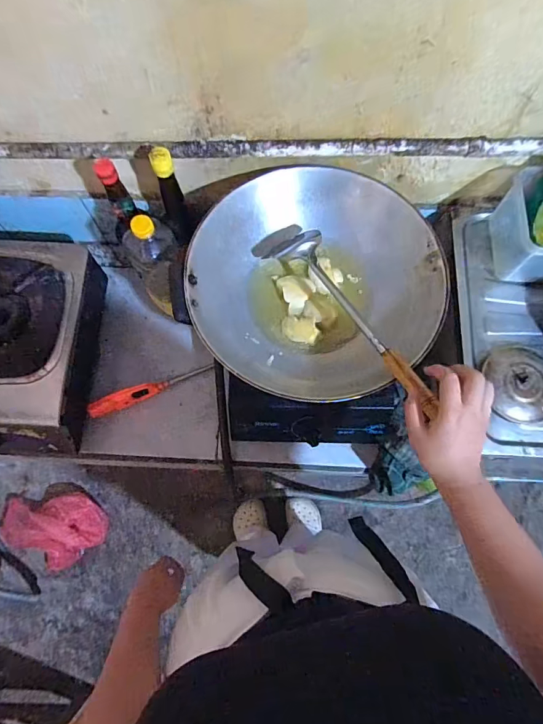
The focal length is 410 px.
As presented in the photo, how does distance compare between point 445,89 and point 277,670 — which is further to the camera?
point 445,89

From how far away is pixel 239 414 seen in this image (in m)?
0.729

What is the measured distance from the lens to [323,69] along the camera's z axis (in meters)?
0.548

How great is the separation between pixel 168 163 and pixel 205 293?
18.6 centimetres

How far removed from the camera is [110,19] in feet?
1.635

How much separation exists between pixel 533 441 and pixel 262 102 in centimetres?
63.1

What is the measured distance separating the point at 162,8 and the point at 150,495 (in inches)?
46.53

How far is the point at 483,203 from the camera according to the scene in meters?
0.748

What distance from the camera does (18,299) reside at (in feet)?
2.316

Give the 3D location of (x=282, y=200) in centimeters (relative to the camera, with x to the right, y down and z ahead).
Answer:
(1.4, -25.4, 67.2)

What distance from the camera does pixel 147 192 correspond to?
2.479ft

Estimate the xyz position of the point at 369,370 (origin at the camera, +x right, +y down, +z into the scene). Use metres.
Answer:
(0.151, 0.017, 0.645)

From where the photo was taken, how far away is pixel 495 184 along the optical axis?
727 millimetres

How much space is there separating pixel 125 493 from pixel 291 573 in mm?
1019

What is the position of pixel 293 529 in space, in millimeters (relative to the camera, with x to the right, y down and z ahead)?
(63, 514, 1199)

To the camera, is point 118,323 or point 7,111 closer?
point 7,111

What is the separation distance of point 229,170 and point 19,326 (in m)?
0.458

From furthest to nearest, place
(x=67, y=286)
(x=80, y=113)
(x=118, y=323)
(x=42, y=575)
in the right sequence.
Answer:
(x=42, y=575) > (x=118, y=323) > (x=67, y=286) > (x=80, y=113)

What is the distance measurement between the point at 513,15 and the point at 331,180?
254 mm

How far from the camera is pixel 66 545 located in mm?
1154

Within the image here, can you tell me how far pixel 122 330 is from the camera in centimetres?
80.3

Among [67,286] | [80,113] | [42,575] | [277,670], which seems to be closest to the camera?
[277,670]

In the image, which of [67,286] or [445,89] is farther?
[67,286]
